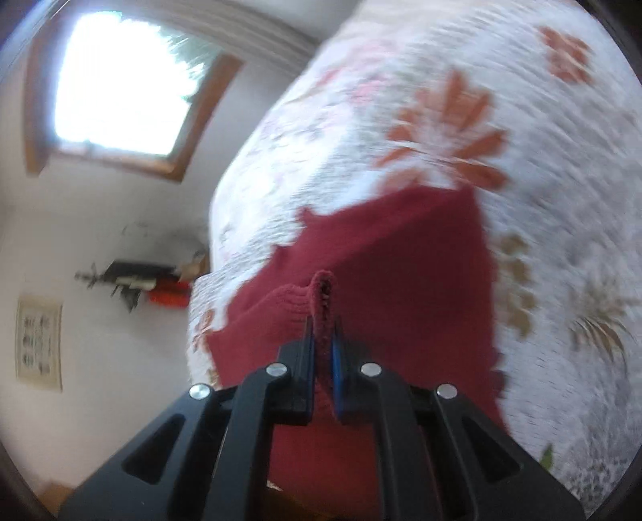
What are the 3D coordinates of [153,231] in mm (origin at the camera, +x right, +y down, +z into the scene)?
(-2010, -394, 2427)

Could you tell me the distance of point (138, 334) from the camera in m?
1.89

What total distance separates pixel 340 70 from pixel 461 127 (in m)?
0.67

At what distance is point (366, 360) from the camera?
0.09 metres

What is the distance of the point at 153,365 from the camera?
187.7 cm

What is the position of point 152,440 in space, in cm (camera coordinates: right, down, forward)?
(-5.0, 5.2, 4.5)

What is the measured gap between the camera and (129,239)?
2159mm

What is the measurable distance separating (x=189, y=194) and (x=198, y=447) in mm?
2597

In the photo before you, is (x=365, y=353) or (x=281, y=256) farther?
(x=281, y=256)

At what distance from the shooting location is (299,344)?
0.10 meters

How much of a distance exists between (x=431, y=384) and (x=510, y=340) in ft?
0.29

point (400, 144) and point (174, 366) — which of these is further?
point (174, 366)

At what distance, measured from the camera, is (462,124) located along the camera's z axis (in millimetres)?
181

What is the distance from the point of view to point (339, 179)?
0.38 meters

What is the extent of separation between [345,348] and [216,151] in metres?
2.17

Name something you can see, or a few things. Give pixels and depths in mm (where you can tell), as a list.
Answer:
- quilt (541, 200)
- window (120, 79)
- garment (401, 280): 179 mm

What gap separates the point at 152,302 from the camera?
2.12 meters

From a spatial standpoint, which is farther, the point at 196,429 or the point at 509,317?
the point at 509,317
